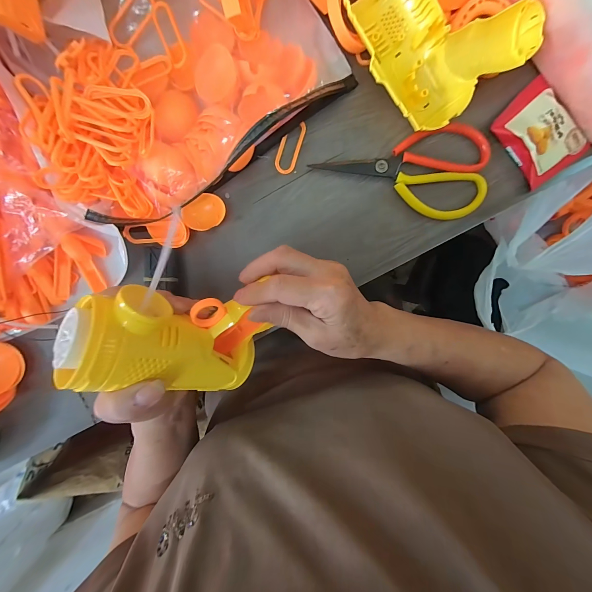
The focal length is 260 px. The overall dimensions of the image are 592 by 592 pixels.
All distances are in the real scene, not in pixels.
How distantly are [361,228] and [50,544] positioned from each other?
1.524m

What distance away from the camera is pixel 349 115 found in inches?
10.69

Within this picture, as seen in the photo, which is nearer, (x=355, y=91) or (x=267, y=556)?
(x=267, y=556)

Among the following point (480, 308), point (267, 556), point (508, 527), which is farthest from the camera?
point (480, 308)

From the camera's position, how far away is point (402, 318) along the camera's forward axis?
23.1cm

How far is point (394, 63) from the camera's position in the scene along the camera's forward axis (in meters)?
0.251

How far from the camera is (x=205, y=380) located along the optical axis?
0.677 feet

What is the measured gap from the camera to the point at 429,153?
0.906 feet

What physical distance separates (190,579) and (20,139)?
35.5cm

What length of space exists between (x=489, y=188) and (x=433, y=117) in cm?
9.1

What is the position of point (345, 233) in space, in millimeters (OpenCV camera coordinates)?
(53, -68, 285)

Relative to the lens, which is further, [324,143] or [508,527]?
[324,143]

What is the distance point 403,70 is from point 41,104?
328mm

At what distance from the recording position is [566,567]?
122 mm

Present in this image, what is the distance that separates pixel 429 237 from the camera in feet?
0.929

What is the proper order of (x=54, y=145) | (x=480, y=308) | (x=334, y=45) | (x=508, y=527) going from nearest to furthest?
(x=508, y=527) → (x=54, y=145) → (x=334, y=45) → (x=480, y=308)

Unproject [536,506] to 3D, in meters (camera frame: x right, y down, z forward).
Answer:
(0.126, 0.111, 0.139)

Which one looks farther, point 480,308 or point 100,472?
point 100,472

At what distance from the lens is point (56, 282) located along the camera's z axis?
28.3 cm

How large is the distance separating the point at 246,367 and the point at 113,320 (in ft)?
0.352

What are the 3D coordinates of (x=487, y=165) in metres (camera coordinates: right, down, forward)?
(0.195, -0.133, 0.269)

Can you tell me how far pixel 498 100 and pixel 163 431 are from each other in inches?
17.76

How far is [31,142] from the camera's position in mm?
227
